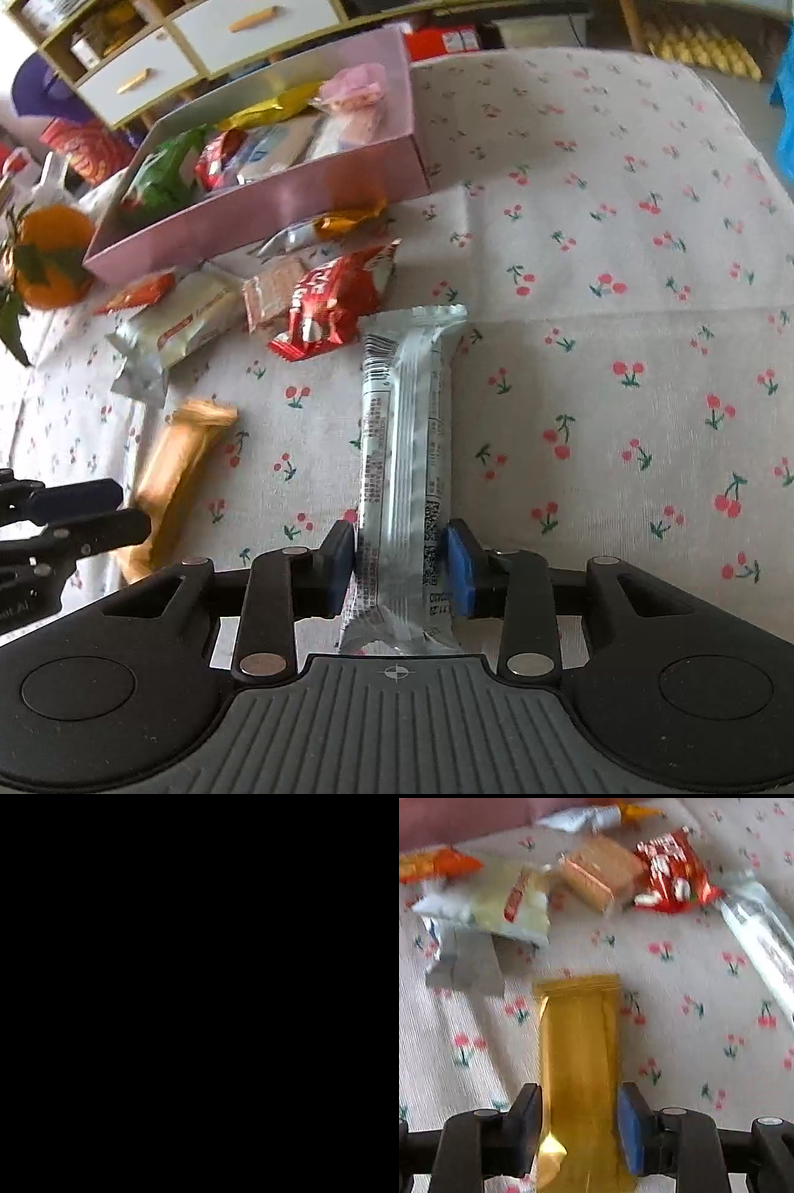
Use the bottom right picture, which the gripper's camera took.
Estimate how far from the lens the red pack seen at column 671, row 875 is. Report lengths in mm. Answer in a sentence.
The z-distance from the camera to the red pack seen at column 671, row 875 is 226 millimeters.
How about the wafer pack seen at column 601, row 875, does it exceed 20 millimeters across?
Yes
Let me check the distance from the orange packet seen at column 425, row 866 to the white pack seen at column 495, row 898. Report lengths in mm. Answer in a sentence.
The distance separating the orange packet seen at column 425, row 866 and the white pack seen at column 495, row 898 is roughly 37 millimeters.
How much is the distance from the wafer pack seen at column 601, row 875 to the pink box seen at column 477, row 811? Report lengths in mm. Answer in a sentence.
The estimated distance from the pink box seen at column 477, row 811 to the wafer pack seen at column 601, row 875 is 84 millimeters.
